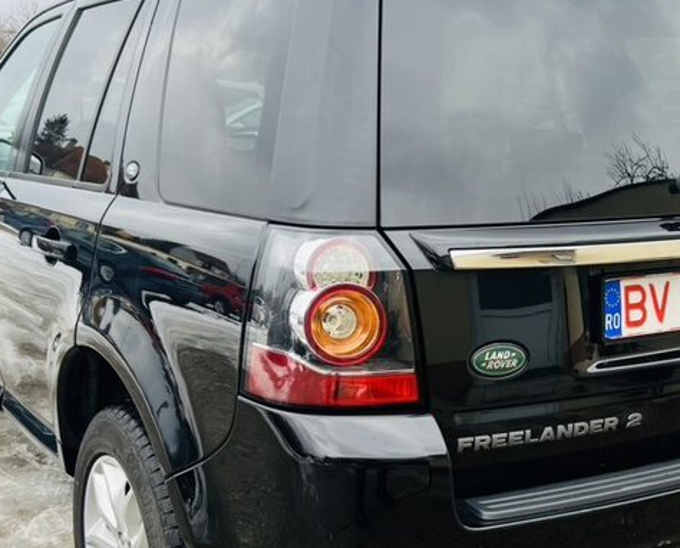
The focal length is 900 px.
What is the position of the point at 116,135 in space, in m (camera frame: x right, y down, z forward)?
(-0.58, -0.36, 2.41)

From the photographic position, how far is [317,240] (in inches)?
63.8

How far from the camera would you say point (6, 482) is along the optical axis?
3612mm

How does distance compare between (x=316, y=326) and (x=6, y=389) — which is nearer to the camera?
(x=316, y=326)

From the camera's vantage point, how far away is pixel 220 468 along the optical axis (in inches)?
69.2

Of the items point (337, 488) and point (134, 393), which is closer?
point (337, 488)

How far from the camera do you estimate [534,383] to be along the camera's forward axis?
1.69 metres

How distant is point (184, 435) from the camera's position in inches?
72.9

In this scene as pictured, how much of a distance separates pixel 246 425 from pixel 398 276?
1.33ft

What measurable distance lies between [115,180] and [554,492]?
4.42ft

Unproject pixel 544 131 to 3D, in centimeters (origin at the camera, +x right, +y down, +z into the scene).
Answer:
(42, -29, 182)

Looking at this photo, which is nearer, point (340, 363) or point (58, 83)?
point (340, 363)

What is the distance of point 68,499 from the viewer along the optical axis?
11.4ft

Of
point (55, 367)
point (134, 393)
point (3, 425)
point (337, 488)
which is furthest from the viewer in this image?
point (3, 425)

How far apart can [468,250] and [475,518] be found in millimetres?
498

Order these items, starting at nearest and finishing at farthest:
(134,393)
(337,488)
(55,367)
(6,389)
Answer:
(337,488) < (134,393) < (55,367) < (6,389)

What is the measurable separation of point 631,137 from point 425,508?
0.91 m

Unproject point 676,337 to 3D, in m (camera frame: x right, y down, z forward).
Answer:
(0.70, 0.13, 1.84)

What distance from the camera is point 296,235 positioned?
1650 mm

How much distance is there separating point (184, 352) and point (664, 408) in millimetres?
1013

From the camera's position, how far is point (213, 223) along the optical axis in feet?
6.19

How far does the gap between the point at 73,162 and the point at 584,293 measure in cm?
159

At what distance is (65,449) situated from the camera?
8.56 ft
